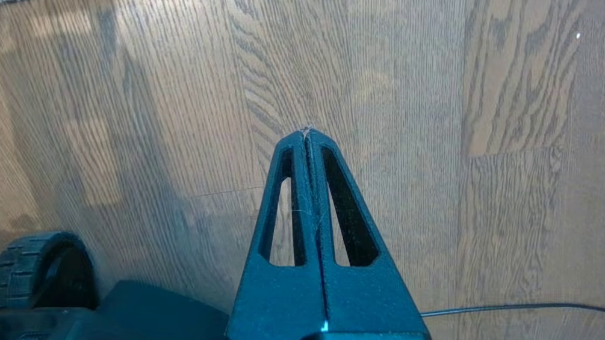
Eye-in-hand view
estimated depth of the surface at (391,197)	52 centimeters
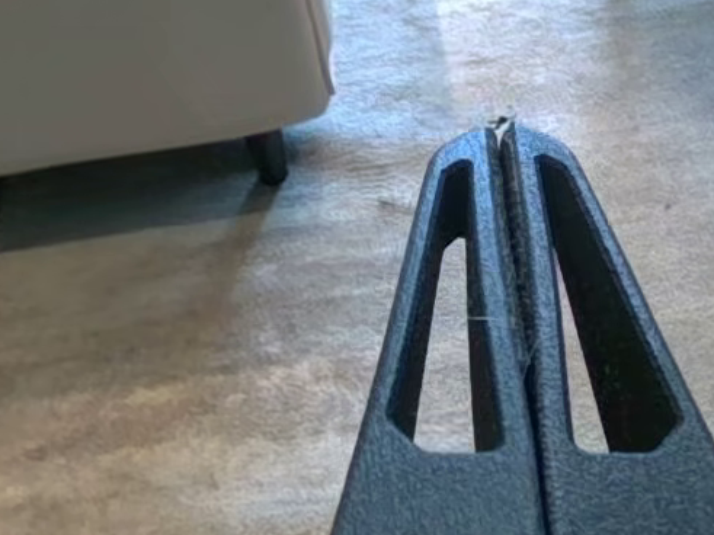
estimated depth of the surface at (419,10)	128 centimeters
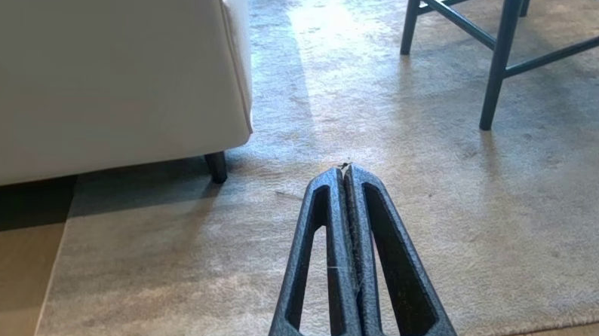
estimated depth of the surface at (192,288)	89 centimeters
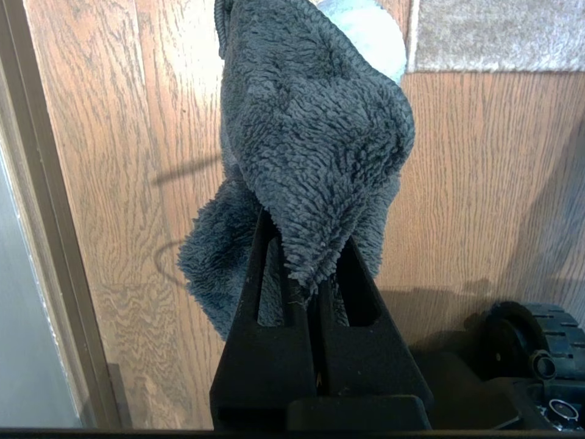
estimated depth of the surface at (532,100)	46 centimeters
